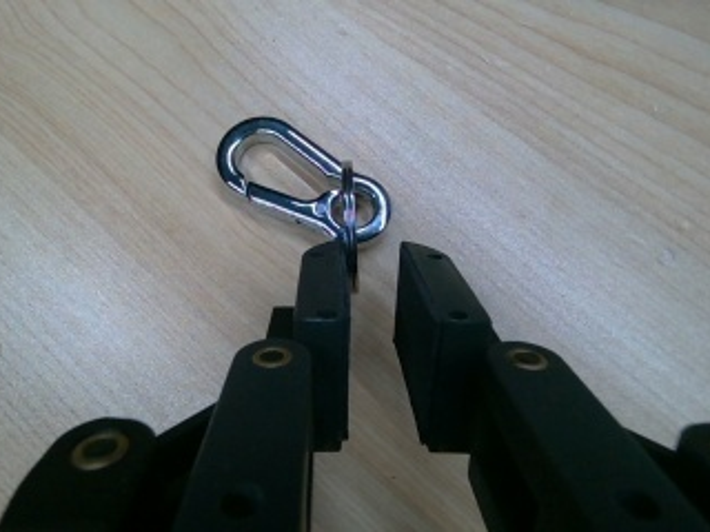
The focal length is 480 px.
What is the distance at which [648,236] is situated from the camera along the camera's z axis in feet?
0.416

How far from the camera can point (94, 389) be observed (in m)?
0.113

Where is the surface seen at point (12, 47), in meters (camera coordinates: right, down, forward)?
(-0.098, -0.063, 0.133)

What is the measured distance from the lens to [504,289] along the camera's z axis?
12.3 cm

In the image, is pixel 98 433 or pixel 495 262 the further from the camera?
pixel 495 262

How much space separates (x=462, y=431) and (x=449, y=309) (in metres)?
0.020

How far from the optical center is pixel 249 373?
0.067m

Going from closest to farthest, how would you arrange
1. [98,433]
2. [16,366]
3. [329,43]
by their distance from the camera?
[98,433], [16,366], [329,43]

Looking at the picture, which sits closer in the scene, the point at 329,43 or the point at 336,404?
the point at 336,404

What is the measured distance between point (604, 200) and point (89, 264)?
0.440 ft

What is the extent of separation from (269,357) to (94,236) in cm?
7.7

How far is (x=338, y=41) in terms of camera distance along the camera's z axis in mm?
136

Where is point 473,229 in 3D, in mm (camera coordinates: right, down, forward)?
(30, -9, 126)

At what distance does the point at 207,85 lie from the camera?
0.132 m

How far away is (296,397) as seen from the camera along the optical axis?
6.2 centimetres

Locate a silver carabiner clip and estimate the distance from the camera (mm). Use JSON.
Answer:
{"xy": [291, 176], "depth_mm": 127}

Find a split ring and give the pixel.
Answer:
(351, 227)

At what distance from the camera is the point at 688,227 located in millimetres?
128

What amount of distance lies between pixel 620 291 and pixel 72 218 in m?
0.142
